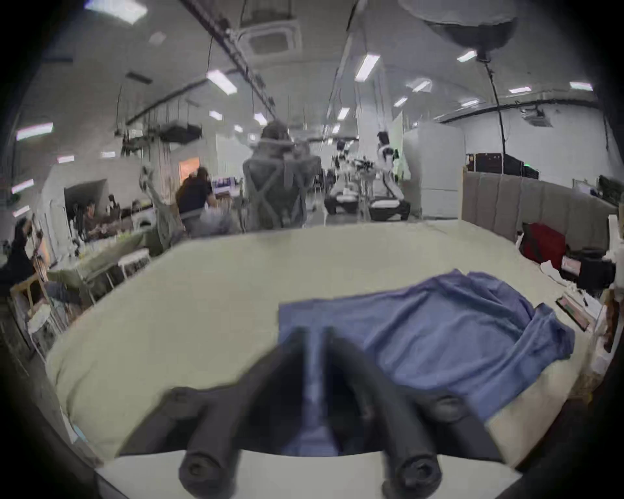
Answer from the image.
* **estimated depth of the surface at (218, 197):** 6 ft.
* **the surface at (450, 120) depth (from camera):** 17 ft.
* **Euclidean distance the surface at (341, 322) to the surface at (316, 96):** 27 ft.
* **farther target (the surface at (341, 322), the surface at (331, 93)):** The surface at (331, 93).
* **the surface at (316, 96) camera depth:** 19 ft.
* **line length the surface at (435, 265) to the surface at (218, 197):** 7 ft.
